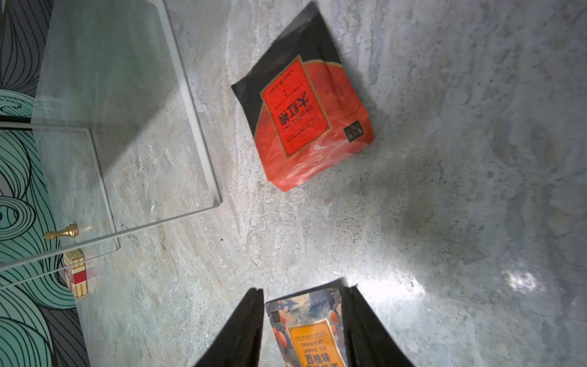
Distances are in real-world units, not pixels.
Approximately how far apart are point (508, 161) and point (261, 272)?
16.8 centimetres

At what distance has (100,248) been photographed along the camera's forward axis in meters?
0.39

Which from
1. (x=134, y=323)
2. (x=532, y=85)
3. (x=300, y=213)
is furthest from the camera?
(x=134, y=323)

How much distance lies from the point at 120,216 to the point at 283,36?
0.35m

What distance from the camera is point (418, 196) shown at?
4.27 inches

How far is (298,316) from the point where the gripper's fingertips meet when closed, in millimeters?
76

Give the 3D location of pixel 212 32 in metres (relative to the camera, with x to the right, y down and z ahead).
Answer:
(-0.071, -0.114, 0.169)

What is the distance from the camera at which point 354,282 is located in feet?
0.43

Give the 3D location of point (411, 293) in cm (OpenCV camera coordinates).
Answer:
(6.3, 5.9, 11.6)

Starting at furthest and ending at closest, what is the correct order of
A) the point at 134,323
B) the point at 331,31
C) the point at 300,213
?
the point at 134,323 > the point at 300,213 > the point at 331,31

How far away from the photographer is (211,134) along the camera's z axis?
7.26 inches

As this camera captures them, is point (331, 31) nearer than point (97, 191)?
Yes

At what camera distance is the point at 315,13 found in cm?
12.1

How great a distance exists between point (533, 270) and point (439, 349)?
2.37 inches

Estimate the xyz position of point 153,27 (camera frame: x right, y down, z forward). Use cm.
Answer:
(-15.1, -14.8, 21.3)

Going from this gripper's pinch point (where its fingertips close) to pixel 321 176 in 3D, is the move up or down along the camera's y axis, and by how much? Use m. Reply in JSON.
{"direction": "up", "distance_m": 0.053}

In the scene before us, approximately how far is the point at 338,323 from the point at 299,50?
167 millimetres

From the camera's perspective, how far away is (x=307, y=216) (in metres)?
0.14

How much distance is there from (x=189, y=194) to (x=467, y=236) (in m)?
0.23

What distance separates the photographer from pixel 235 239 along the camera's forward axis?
0.604 feet

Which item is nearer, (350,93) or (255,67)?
(350,93)

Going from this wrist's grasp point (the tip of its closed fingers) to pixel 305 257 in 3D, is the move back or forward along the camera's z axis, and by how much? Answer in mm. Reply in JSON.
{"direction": "forward", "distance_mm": 53}

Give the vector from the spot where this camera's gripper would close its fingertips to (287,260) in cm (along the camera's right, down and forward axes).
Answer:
(-0.9, 0.6, 6.2)

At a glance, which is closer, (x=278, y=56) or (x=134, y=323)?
(x=278, y=56)

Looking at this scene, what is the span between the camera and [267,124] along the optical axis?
0.469 feet

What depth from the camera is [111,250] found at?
1.152ft

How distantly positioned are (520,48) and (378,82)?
54mm
